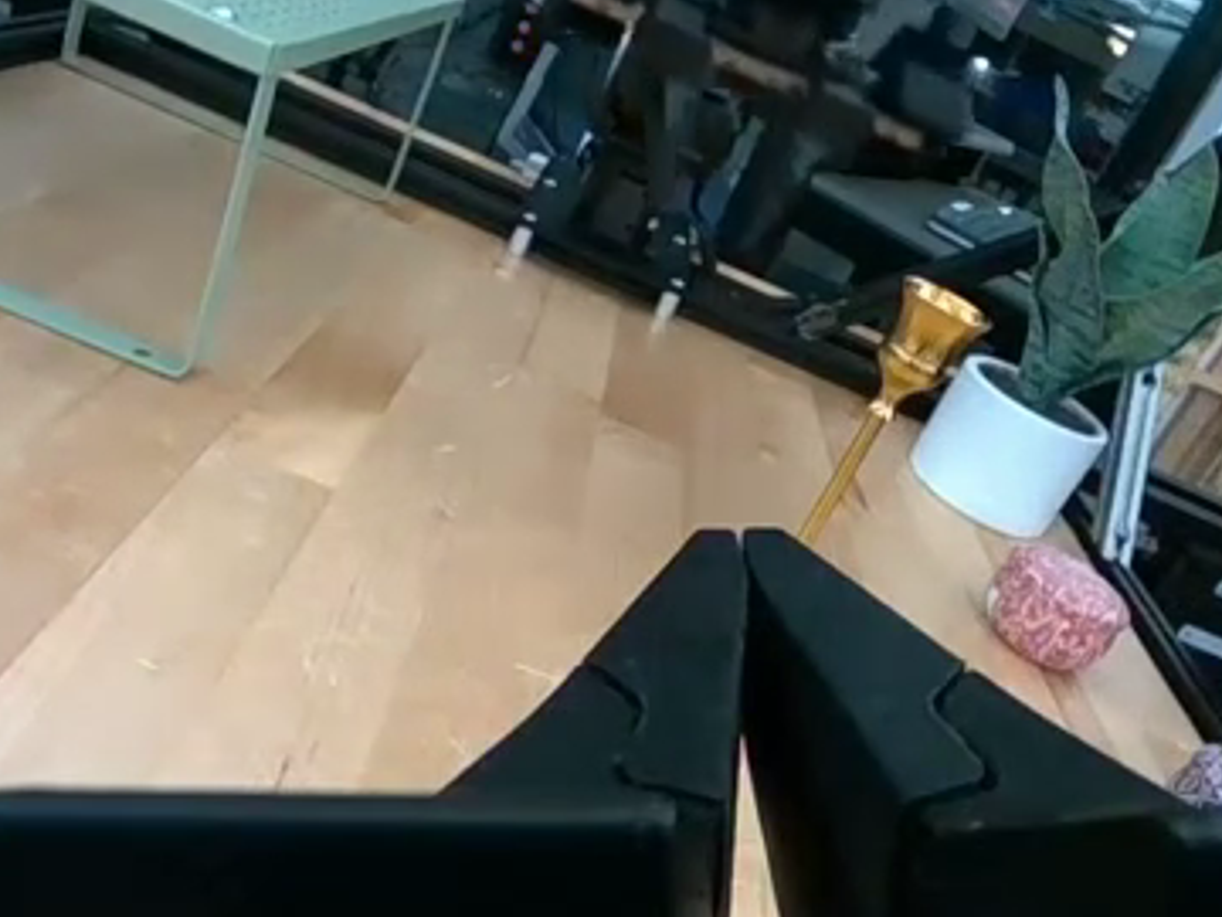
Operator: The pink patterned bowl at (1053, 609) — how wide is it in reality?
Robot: 6.0 centimeters
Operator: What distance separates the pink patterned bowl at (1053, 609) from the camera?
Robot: 51.8 centimeters
